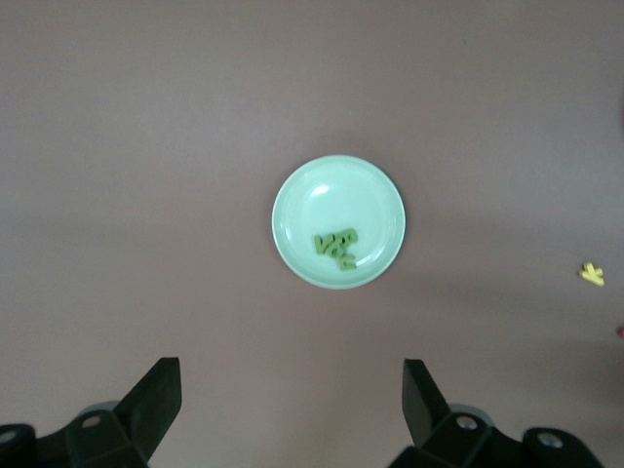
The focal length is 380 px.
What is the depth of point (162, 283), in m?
0.636
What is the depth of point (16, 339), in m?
0.679
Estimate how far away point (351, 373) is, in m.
0.630
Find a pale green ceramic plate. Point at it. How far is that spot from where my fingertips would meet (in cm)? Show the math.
Where the fingertips would meet: pixel (291, 381), depth ~ 16.4 cm
Pale green ceramic plate: pixel (334, 194), depth ~ 58.2 cm
Ahead = object depth - fingertip depth = 58.2 - 16.4 = 41.8 cm
Right of the fingertips ~ 4.1 cm
Down from the fingertips ~ -12.9 cm
Total distance = sqrt(ahead**2 + right**2 + down**2) = sqrt(41.8**2 + 4.1**2 + (-12.9)**2) = 43.9 cm
